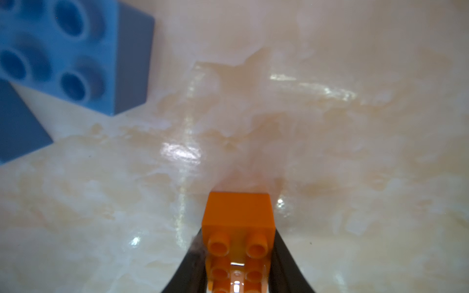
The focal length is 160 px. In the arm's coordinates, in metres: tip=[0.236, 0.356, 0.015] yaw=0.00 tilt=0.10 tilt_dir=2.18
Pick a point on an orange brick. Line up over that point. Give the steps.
Orange brick: pixel (238, 215)
Going straight down, the gripper lands at: (234, 237)
Gap right in the image ≈ 0.003 m
Gap up in the image ≈ 0.027 m
Image right, in the arm's axes = (cos(yaw), sin(yaw)) = (cos(0.00), sin(0.00)) = (1.000, 0.000)
Image up, in the arm's axes = (-sin(yaw), cos(yaw)) = (0.000, 1.000)
Move = gap right × image right + gap up × image up = 0.003 × (1.000, 0.000) + 0.027 × (0.000, 1.000) = (0.003, 0.027) m
Goal = tip + move = (0.236, 0.356) + (0.003, 0.027) = (0.239, 0.383) m
Distance to move = √(0.003² + 0.027²) = 0.027 m
Lined up before the move (within 0.02 m)? 0.027 ≥ 0.02, so no
